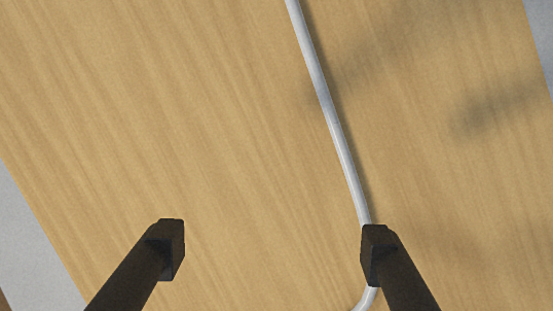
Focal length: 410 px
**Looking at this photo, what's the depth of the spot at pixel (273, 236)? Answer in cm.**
22.6 cm

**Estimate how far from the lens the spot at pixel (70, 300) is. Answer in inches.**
10.7 in

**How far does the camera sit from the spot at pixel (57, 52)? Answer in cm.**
22.1 cm

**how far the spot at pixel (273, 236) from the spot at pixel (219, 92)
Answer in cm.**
8.3 cm

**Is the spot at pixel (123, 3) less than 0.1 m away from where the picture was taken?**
No

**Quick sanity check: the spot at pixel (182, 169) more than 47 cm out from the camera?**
No

